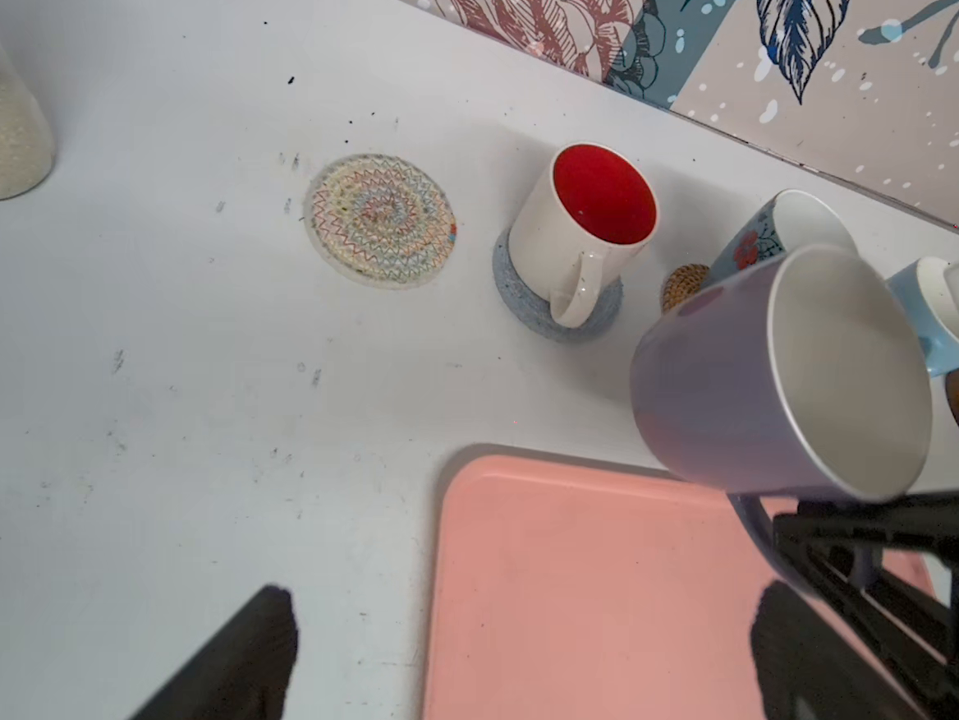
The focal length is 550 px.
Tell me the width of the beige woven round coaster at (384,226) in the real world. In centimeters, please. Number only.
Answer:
10.3
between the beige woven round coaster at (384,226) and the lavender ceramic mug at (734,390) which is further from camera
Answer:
beige woven round coaster
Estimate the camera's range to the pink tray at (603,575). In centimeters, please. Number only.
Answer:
33.3
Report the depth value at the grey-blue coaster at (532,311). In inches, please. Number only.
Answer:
15.9
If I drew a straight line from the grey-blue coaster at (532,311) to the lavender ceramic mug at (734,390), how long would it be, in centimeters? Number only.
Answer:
21.5
